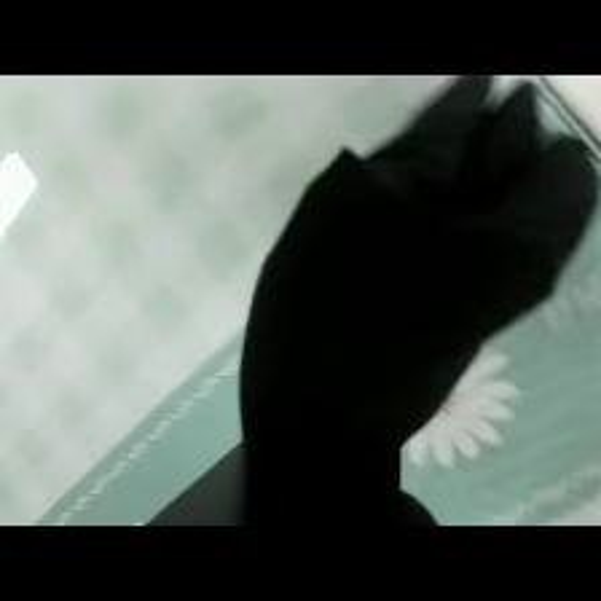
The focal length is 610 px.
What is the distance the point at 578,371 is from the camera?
43.3 centimetres

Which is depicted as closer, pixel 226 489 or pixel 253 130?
pixel 226 489

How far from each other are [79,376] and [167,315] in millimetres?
130

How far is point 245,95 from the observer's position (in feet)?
1.60

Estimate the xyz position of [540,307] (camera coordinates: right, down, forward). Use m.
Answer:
(0.197, -0.019, 0.435)

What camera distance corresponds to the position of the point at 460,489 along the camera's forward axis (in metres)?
0.49

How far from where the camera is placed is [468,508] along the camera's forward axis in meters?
0.49

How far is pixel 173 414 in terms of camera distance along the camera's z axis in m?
0.58

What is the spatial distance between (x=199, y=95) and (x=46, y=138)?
156mm

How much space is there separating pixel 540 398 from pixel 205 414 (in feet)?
0.93

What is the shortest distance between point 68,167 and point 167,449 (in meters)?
0.28

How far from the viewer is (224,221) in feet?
1.73

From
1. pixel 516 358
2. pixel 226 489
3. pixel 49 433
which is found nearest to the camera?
pixel 226 489

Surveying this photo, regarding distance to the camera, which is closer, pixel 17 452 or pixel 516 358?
pixel 516 358

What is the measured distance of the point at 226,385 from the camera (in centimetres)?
55.0

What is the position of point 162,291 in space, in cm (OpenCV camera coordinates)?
(-9.1, -3.9, 56.7)

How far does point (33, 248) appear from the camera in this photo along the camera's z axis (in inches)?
23.85

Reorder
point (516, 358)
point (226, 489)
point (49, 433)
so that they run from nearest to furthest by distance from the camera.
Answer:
point (226, 489) → point (516, 358) → point (49, 433)

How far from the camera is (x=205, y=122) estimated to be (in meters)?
0.50

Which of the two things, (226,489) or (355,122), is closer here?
(226,489)

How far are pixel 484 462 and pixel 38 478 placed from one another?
18.11 inches

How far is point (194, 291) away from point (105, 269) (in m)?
0.10

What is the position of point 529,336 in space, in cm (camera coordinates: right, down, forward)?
(19.3, 0.2, 44.2)
